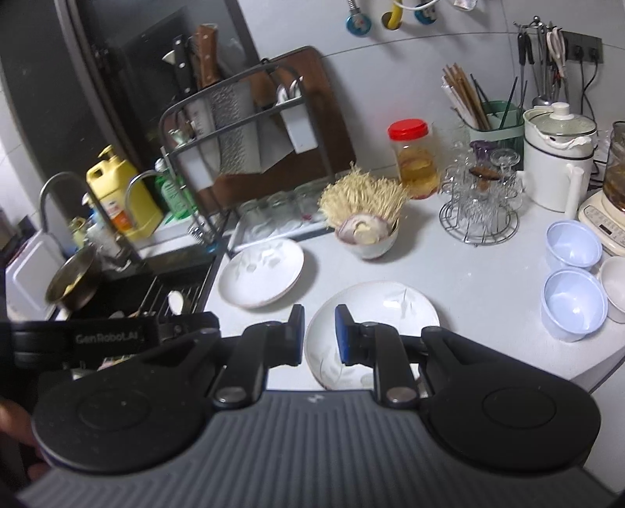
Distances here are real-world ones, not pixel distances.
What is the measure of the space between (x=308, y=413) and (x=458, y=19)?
748mm

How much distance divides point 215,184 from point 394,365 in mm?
660

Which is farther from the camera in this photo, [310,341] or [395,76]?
[395,76]

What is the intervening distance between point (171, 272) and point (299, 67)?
2.040 feet

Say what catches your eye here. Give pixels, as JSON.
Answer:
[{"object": "white bowl", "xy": [614, 287]}]

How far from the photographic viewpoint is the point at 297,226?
67.7cm

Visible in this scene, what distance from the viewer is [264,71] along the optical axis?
0.47m

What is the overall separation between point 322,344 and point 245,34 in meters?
0.64

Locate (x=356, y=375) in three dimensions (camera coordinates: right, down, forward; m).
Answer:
(0.053, 0.182, 0.351)

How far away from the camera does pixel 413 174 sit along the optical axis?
60.9 centimetres

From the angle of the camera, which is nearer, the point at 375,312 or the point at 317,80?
the point at 375,312

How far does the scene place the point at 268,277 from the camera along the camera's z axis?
571mm

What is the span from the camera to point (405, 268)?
48.6 cm

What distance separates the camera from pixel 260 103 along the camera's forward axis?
0.49 m

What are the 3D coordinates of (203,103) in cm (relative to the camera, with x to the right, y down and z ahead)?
(-20.8, -24.9, 45.9)

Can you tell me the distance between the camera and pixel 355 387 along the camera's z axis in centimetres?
33.7

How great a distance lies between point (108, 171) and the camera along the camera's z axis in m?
0.71

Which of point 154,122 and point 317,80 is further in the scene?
point 154,122
